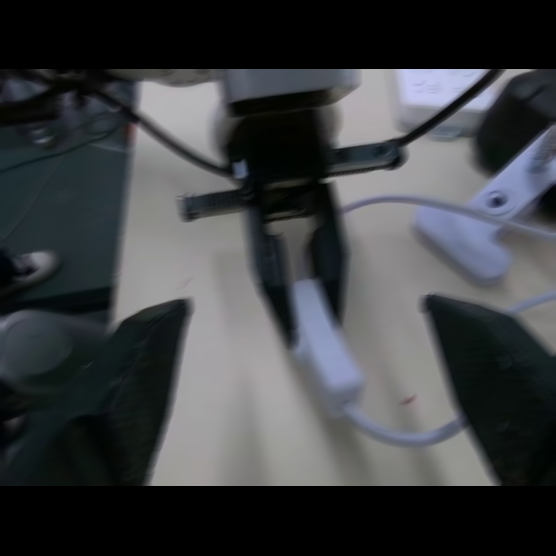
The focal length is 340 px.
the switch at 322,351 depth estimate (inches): 4.9
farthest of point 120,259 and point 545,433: point 120,259
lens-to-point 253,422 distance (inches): 7.2
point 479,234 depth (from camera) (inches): 9.5
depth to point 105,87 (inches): 9.1
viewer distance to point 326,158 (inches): 6.0
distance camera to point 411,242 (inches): 10.3
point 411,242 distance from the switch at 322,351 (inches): 6.8
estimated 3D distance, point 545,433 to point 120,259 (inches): 9.6
